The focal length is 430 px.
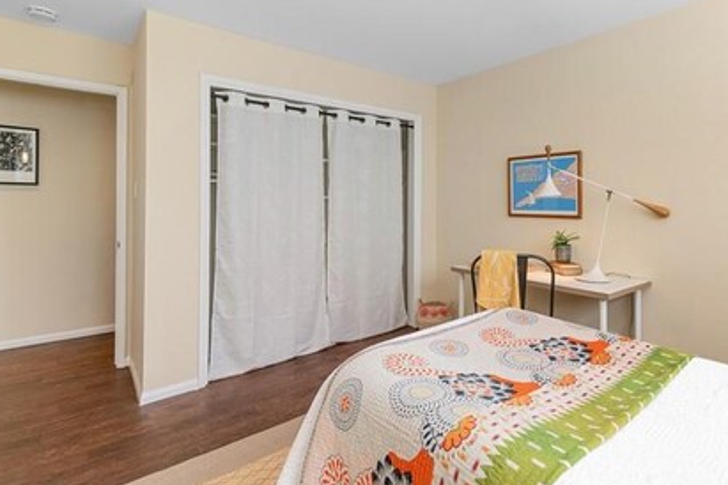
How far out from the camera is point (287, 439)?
2.41 m

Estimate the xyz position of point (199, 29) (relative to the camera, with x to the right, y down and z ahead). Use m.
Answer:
(-1.03, -1.40, 2.83)

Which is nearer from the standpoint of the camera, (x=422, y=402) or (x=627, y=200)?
(x=422, y=402)

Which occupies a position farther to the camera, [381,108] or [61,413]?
[381,108]

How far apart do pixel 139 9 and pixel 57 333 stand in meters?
2.97

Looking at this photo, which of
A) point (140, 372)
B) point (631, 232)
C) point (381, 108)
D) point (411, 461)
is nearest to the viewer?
point (411, 461)

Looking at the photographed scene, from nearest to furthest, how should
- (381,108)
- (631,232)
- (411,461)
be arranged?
(411,461)
(631,232)
(381,108)

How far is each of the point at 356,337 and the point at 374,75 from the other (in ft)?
7.43

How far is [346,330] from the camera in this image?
12.4 ft

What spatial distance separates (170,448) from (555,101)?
3.12 metres

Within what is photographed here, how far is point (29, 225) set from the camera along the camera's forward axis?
13.5 ft

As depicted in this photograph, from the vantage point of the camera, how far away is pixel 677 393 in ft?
3.81

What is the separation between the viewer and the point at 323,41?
3007 millimetres

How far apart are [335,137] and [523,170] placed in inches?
60.6

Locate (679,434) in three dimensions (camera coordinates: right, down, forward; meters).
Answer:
(0.76, 0.46, 0.98)

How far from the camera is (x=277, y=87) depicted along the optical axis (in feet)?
10.4

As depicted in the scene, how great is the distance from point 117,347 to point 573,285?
3229 millimetres

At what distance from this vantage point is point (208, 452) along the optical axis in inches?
92.7

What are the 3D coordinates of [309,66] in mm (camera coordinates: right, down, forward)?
(-397, -1377, 3279)

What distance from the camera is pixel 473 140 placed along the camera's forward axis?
11.8 feet

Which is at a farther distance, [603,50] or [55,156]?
[55,156]

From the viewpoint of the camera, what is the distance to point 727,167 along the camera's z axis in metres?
2.03

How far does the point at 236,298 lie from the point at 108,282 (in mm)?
1920
